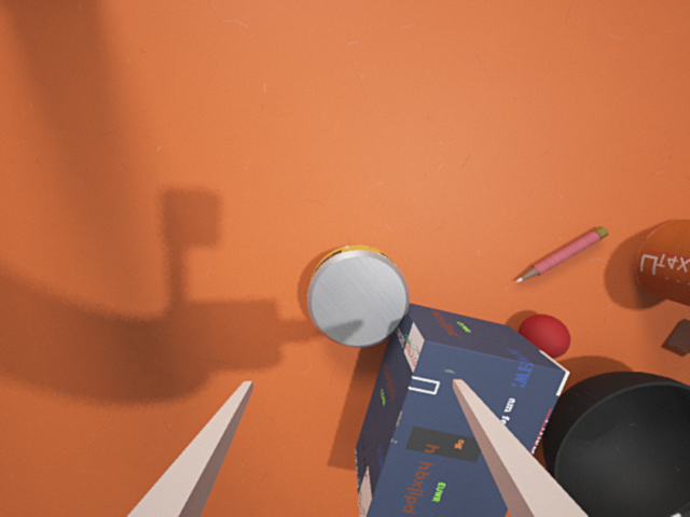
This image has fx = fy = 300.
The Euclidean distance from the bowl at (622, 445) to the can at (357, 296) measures 33.2 cm.
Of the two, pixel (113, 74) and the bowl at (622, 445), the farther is the bowl at (622, 445).
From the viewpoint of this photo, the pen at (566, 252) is 27.0 cm away.
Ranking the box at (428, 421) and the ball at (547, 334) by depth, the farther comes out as the ball.
